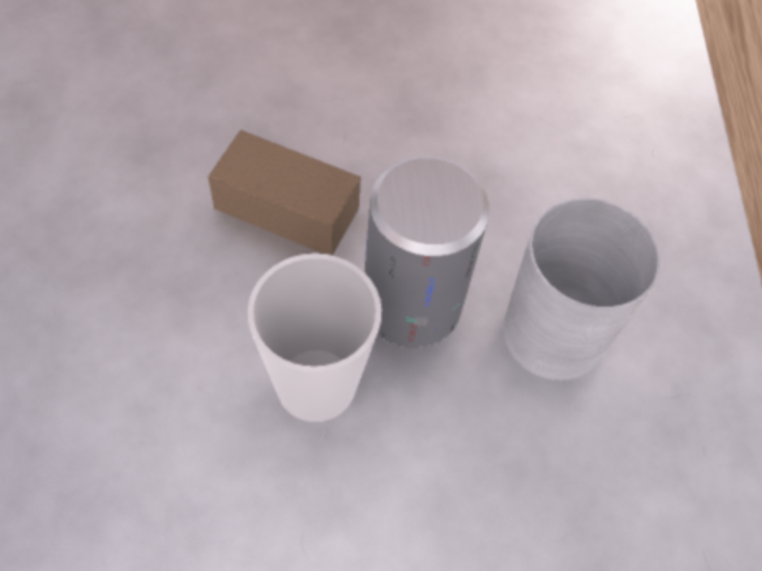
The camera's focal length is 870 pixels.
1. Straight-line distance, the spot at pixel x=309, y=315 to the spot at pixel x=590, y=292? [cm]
~18.9 cm
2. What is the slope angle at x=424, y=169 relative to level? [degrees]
~0°
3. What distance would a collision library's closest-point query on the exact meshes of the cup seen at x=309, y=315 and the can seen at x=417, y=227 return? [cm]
~1.5 cm
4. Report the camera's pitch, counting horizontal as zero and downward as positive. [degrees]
~60°
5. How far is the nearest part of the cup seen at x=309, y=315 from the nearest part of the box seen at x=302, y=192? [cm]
~6.4 cm
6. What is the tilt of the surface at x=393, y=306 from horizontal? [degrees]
~90°
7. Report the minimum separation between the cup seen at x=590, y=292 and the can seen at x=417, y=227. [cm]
~2.6 cm
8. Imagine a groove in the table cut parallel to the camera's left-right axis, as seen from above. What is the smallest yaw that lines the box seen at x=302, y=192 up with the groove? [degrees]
~24°
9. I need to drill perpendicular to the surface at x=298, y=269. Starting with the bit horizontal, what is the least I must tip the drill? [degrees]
~7°
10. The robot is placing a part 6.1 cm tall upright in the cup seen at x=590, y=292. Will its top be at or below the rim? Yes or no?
yes
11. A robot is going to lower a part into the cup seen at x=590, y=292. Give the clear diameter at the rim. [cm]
~7.0 cm
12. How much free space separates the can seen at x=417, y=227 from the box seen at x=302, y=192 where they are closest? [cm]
~3.1 cm
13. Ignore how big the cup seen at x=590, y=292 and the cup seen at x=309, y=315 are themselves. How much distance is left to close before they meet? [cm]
~8.8 cm
